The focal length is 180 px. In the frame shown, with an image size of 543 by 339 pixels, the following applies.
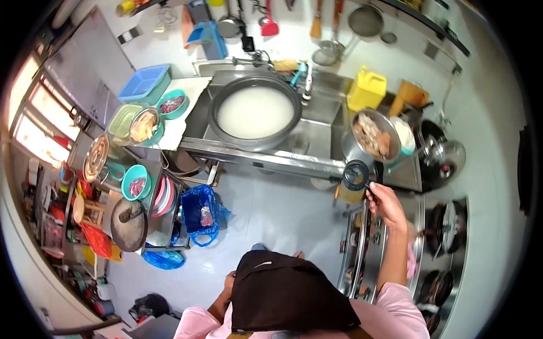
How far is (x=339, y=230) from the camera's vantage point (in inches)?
59.37

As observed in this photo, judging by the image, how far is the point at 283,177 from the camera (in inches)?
63.67

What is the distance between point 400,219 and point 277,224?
52.07 inches

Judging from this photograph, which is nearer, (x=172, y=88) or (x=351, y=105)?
(x=351, y=105)

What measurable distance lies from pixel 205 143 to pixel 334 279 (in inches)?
55.40

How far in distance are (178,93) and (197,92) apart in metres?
0.137

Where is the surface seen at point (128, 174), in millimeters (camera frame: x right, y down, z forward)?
(-901, 29, 834)

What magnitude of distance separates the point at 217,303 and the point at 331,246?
1257 millimetres

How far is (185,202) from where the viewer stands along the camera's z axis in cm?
117.5

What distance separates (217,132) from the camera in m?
0.743

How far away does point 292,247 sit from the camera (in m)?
1.451

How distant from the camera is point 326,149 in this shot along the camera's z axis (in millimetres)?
1225

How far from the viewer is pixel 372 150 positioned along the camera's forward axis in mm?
768

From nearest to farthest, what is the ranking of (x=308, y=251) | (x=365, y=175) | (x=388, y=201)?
(x=388, y=201), (x=365, y=175), (x=308, y=251)

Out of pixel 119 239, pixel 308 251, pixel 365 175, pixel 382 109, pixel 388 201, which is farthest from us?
pixel 308 251

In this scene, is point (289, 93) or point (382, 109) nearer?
point (289, 93)

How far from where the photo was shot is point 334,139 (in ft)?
3.966

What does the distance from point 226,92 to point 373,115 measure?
2.579ft

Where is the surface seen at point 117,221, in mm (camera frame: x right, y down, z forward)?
(-1010, 342, 785)

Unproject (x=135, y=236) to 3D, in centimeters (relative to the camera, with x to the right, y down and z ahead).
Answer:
(-79.7, 39.6, 74.4)

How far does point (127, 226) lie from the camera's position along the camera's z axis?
2.514 feet

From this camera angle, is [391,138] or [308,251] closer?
[391,138]

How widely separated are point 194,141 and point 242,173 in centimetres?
70.8
